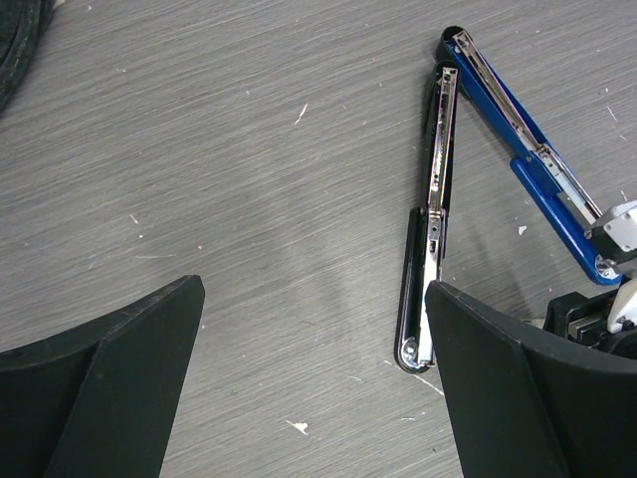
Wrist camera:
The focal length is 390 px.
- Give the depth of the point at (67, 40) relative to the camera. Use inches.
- 14.7 in
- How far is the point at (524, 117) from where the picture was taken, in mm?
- 359 mm
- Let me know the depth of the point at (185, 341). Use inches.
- 5.2 in
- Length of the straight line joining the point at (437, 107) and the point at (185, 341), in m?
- 0.315 m
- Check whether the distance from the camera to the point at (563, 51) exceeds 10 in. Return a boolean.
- true
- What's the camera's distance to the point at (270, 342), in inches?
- 14.1 in
